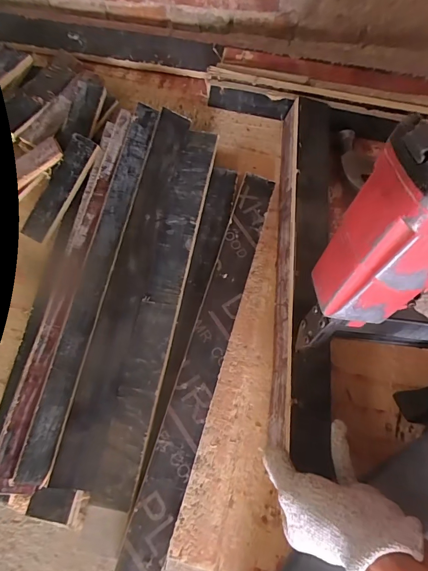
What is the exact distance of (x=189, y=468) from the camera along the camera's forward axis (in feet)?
1.298

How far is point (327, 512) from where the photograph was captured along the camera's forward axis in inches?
11.23

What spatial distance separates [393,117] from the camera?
53.0cm

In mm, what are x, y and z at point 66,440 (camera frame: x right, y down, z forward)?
(-157, 164, 381)

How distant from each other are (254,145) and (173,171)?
14.6 centimetres

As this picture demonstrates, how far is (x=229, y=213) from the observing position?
512 millimetres

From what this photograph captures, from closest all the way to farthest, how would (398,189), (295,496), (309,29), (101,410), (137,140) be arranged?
(398,189), (295,496), (101,410), (137,140), (309,29)

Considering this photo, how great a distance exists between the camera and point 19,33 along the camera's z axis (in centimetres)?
64.0

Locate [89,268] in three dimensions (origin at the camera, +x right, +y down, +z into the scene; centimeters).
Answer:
(-15.3, -2.1, 44.3)

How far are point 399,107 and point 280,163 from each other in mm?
192

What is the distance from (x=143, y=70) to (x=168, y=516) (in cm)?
66.5

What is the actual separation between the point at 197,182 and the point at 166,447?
348 millimetres

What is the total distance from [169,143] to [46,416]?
0.386m

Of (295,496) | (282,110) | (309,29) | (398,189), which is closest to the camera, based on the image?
(398,189)

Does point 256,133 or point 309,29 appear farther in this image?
point 309,29

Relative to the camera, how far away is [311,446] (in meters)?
0.373

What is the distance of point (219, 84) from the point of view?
559 mm

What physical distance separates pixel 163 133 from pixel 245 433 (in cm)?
41.6

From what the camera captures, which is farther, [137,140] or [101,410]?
[137,140]

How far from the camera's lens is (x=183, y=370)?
0.424m

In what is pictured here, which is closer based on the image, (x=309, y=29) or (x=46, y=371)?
(x=46, y=371)

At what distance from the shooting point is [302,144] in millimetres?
493

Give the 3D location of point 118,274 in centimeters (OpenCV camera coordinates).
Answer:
(-11.7, -1.4, 43.9)
